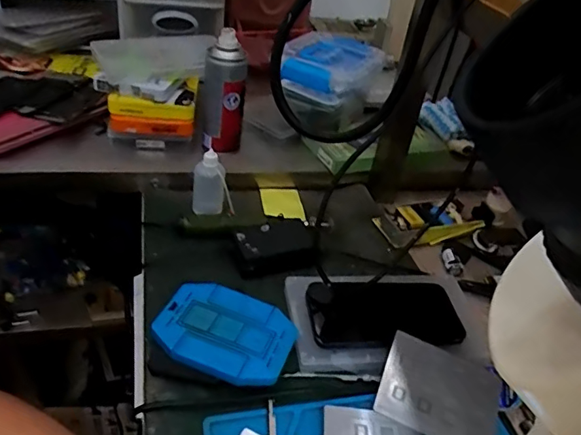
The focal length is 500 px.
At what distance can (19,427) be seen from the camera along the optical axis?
31.9 centimetres

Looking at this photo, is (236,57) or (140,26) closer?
(236,57)

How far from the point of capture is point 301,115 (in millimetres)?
674

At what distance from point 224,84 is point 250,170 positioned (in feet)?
0.375

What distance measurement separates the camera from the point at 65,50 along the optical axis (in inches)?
31.75

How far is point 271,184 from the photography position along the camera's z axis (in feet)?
2.139

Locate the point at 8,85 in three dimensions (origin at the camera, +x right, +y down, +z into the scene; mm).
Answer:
(-377, -177, 668)

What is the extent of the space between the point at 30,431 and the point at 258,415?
162 mm

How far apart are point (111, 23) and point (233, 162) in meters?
0.368

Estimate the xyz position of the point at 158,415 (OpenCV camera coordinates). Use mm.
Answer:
(-103, 155, 389)

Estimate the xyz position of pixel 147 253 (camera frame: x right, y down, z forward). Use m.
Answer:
(-0.152, 0.038, 0.530)

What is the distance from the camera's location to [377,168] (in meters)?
0.671

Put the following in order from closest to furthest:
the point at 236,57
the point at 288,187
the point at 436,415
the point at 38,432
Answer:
the point at 38,432, the point at 436,415, the point at 236,57, the point at 288,187

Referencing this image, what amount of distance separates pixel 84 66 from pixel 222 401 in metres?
0.596

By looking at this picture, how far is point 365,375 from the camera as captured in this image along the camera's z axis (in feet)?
1.441

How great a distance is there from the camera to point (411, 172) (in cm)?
66.1

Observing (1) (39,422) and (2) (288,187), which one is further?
(2) (288,187)

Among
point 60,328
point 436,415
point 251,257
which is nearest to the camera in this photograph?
point 436,415

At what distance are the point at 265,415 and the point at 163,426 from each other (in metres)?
0.079

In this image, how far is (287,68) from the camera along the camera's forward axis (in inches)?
26.19

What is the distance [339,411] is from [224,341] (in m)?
0.113

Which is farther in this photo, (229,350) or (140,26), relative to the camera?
(140,26)

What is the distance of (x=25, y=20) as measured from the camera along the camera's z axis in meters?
0.765
